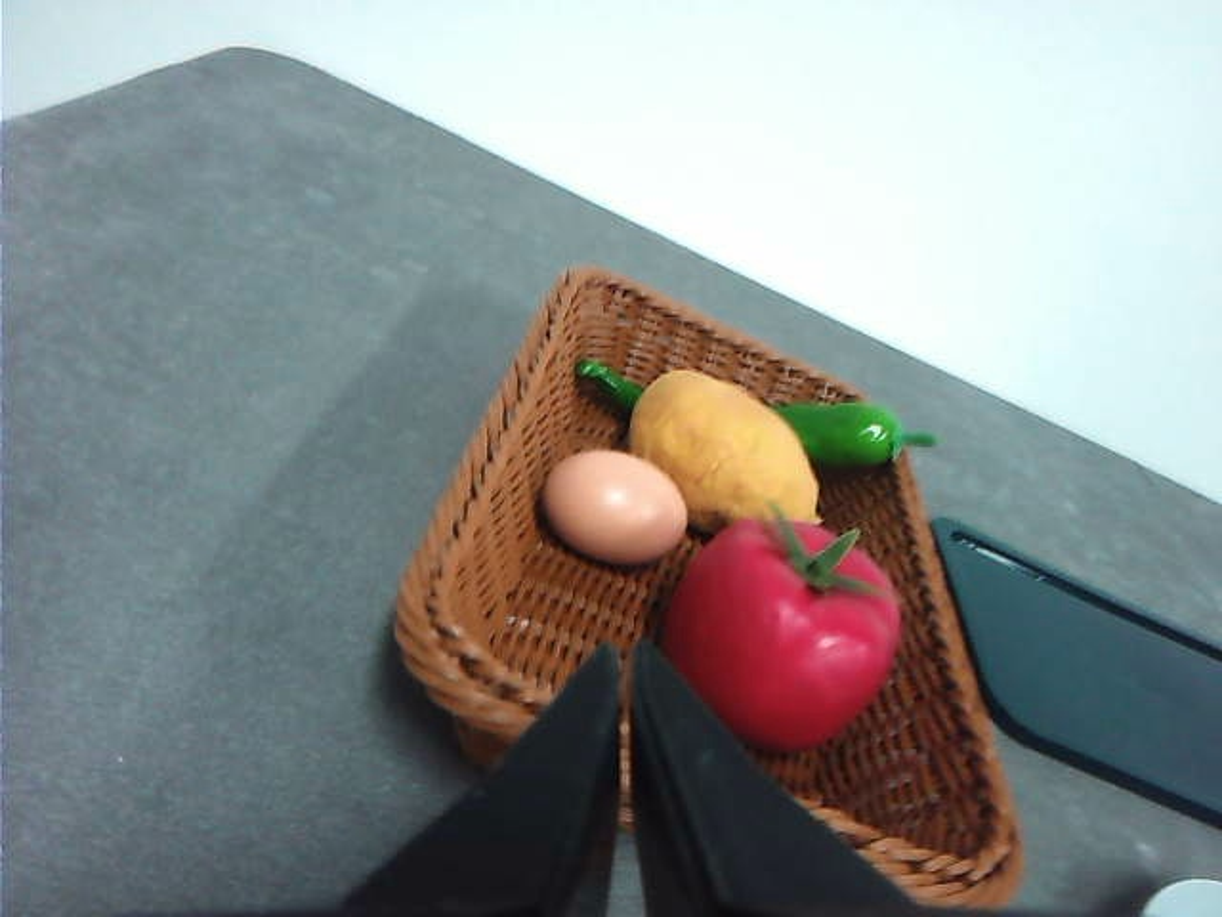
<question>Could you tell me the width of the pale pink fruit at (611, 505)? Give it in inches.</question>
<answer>2.3 inches</answer>
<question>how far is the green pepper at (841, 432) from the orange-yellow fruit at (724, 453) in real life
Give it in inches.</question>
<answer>3.4 inches</answer>
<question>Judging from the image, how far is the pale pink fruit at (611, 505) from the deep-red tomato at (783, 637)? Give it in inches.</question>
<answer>3.5 inches</answer>
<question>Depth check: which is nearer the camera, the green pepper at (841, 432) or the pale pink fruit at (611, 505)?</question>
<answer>The pale pink fruit</answer>
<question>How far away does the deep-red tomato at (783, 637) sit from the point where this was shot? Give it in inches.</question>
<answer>10.6 inches</answer>
